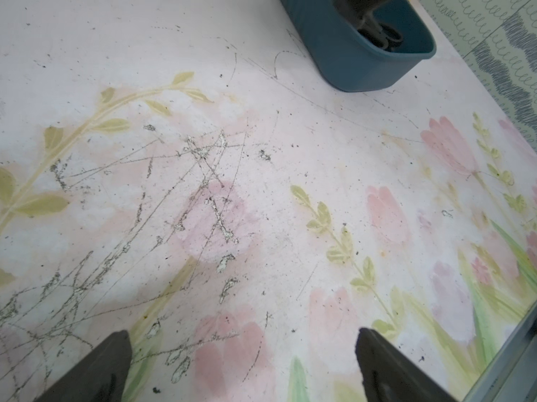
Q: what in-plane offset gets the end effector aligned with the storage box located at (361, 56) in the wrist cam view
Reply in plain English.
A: The alignment correction needed for the storage box located at (361, 56) in the gripper's own frame is 13.3 centimeters to the right and 10.9 centimeters up.
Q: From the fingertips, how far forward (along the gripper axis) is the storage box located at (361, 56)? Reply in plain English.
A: To be level with the storage box located at (361, 56), the gripper must still advance 25.1 centimeters.
